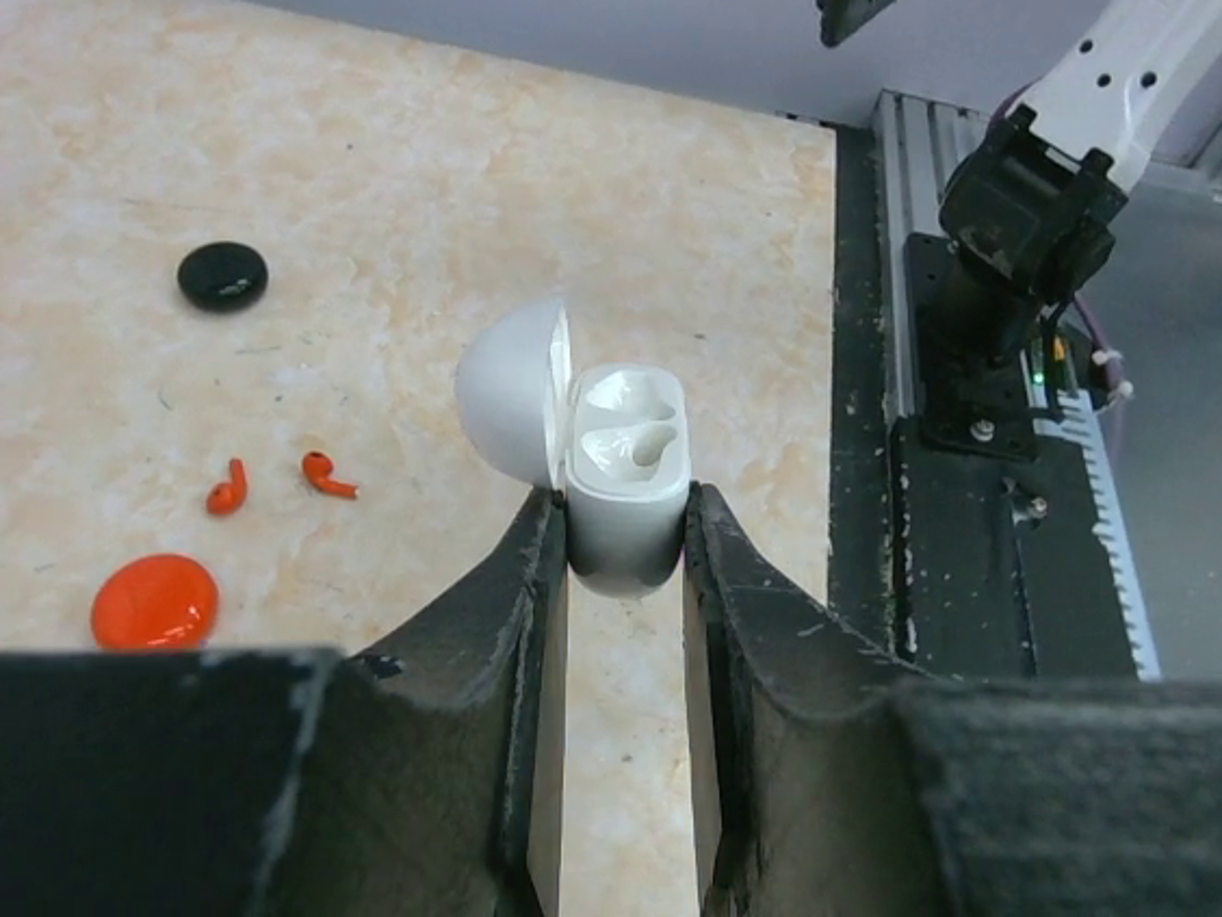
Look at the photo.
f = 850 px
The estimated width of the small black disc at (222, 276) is 4.8 cm.
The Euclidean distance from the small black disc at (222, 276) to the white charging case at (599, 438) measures 42.4 cm.
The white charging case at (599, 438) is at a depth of 13.8 cm.
